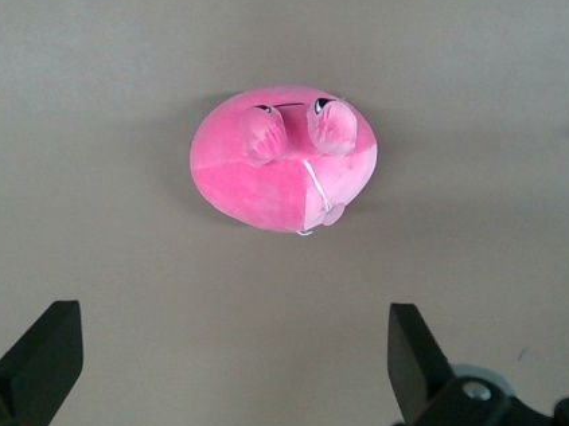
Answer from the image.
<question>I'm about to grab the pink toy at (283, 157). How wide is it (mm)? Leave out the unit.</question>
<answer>168</answer>
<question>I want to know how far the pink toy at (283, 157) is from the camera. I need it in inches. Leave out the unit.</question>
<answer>18.2</answer>
